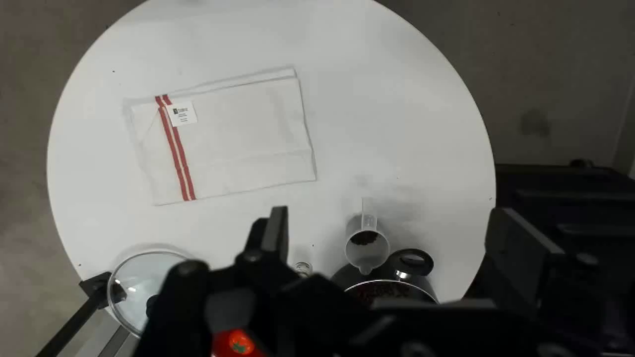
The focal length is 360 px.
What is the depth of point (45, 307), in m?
1.831
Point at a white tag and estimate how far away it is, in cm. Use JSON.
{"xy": [181, 112], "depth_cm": 67.2}
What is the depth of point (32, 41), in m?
1.363
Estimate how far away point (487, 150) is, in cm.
68.1
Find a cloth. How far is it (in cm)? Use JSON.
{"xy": [239, 151], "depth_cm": 69.8}
